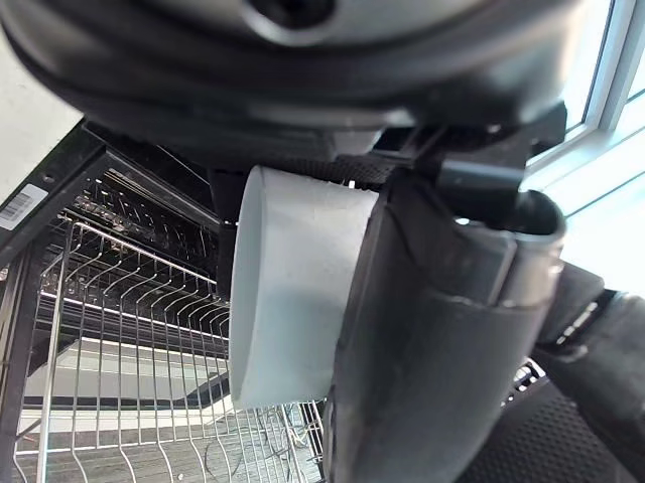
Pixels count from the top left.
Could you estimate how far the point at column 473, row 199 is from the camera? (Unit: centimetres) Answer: 5.7cm
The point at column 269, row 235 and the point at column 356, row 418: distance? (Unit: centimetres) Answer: 5.2cm
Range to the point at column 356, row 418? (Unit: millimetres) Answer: 71mm
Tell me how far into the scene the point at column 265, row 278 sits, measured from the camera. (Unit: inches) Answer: 3.4in
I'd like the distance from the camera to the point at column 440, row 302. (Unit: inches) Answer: 2.1in
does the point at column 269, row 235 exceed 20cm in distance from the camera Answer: no
